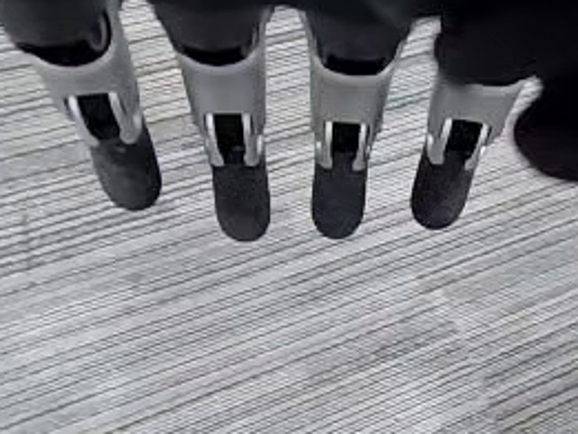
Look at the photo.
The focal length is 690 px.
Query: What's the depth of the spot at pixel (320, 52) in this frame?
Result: The spot at pixel (320, 52) is at a depth of 0.150 metres.
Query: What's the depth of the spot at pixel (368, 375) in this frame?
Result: The spot at pixel (368, 375) is at a depth of 0.567 metres.
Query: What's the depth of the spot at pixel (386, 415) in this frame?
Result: The spot at pixel (386, 415) is at a depth of 0.558 metres.
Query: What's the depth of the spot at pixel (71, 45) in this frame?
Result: The spot at pixel (71, 45) is at a depth of 0.120 metres.
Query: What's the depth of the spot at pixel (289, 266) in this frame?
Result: The spot at pixel (289, 266) is at a depth of 0.586 metres.
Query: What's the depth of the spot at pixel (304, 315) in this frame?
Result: The spot at pixel (304, 315) is at a depth of 0.575 metres.
